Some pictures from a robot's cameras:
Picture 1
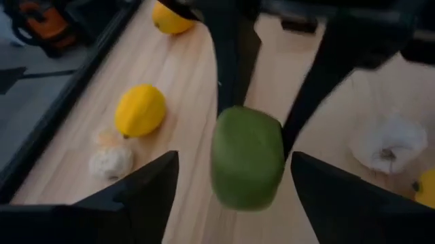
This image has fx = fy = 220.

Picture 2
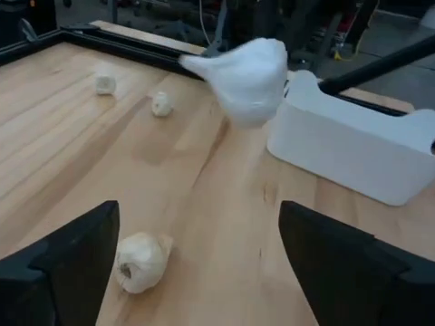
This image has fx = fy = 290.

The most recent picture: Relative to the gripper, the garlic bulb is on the left.
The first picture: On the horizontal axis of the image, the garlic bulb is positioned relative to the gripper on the right.
